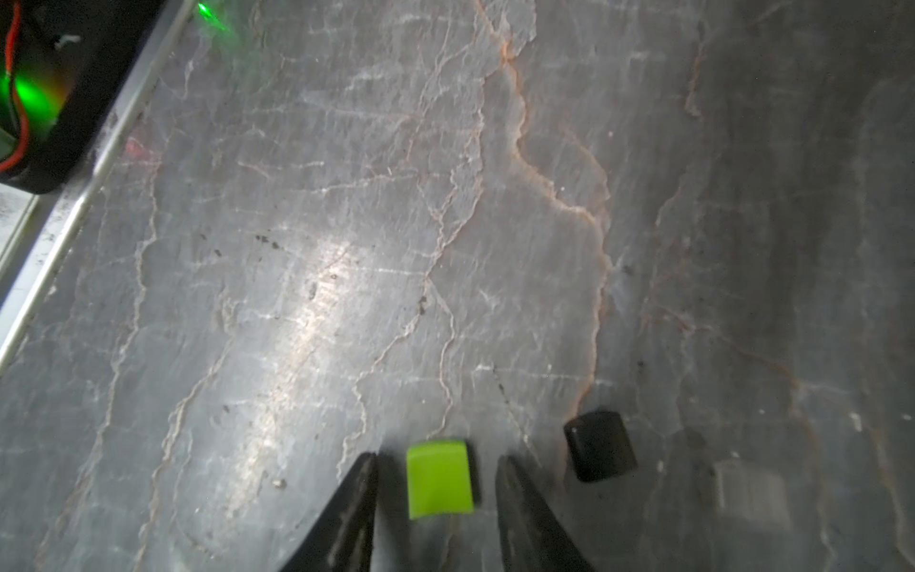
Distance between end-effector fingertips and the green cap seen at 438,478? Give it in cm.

Roughly 0.5 centimetres.

